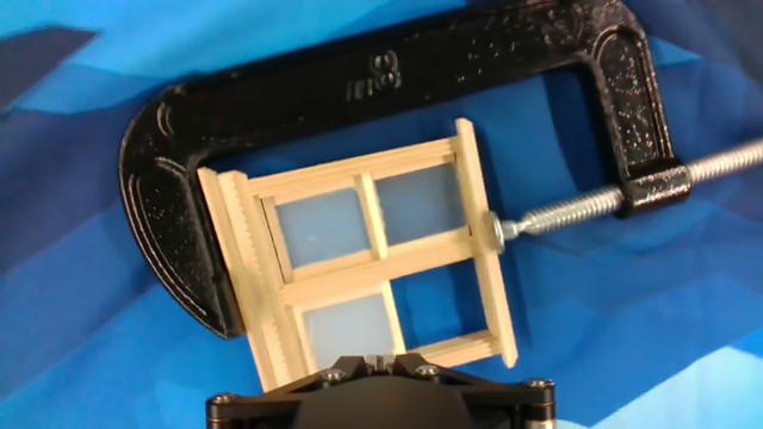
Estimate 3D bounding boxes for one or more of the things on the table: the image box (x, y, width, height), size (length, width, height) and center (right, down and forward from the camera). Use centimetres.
1. wooden window frame: [198, 118, 319, 273]; [15.1, 14.1, 2.5]; [-0.7, 3.1, 30.6] cm

